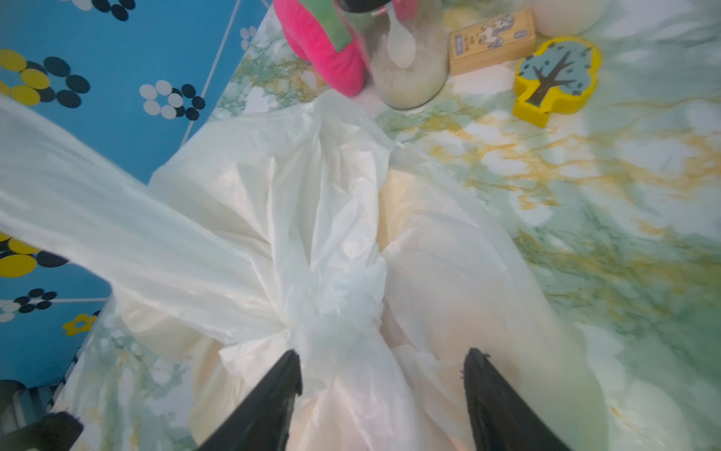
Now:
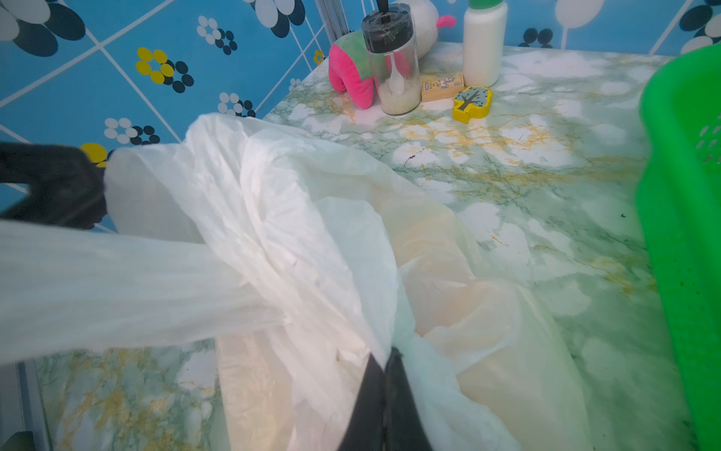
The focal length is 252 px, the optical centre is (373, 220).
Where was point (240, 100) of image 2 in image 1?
[175, 88]
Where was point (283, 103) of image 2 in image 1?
[232, 87]
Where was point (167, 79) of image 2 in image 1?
[43, 93]
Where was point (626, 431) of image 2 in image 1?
out of view
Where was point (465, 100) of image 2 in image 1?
[542, 80]
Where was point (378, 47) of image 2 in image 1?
[355, 3]
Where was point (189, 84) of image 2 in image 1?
[83, 89]
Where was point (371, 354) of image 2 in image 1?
moved
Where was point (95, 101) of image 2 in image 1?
out of view
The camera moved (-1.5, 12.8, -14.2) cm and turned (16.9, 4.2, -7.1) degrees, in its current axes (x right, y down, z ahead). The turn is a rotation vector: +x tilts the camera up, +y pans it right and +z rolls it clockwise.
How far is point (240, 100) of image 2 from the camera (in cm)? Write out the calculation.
In image 1: (175, 88)
Lens distortion: small, but non-square pixels can throw off triangulation
Depth ≈ 51.1 cm
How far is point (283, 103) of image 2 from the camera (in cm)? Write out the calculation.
In image 1: (232, 87)
Lens distortion: small, but non-square pixels can throw off triangulation
Depth ≈ 48.6 cm
